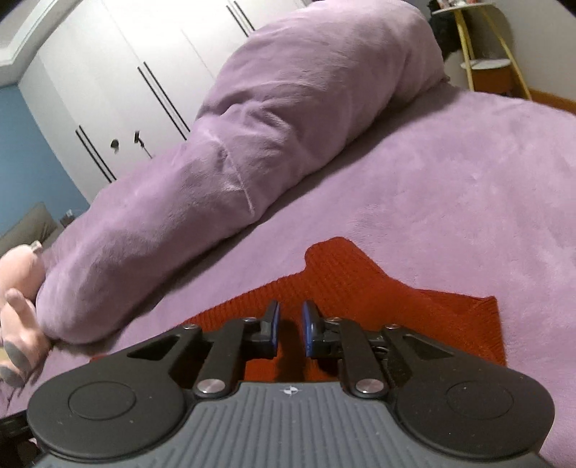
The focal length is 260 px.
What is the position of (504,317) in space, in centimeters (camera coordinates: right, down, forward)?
(10.5, 3.6, 9.7)

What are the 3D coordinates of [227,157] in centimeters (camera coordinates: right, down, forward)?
(-7.5, -10.3, 30.2)

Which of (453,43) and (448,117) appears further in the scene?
(453,43)

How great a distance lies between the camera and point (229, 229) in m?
0.32

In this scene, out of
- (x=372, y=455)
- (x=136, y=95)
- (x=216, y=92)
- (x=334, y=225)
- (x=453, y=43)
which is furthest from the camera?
(x=136, y=95)

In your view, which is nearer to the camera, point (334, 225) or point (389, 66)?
point (334, 225)

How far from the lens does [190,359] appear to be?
7.3cm

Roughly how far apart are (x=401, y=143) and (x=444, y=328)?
24.5cm

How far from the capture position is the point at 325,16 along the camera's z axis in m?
0.26

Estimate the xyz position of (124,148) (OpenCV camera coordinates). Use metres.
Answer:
(-1.348, -0.769, 1.771)

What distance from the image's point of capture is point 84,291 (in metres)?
0.28

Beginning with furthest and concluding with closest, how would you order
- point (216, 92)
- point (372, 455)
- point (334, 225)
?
point (216, 92), point (334, 225), point (372, 455)

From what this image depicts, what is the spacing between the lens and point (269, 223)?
0.31 meters

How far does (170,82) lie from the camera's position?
1.55 m

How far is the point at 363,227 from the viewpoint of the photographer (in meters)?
0.20

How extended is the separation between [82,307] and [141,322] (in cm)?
9.9

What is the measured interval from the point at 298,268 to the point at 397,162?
0.488 feet

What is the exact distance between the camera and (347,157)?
32.4 cm

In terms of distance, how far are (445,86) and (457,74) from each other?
1.64m

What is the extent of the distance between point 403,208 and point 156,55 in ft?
6.89

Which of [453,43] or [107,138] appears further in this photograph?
[107,138]

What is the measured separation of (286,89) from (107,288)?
1.091 ft

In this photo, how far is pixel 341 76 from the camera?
270 mm
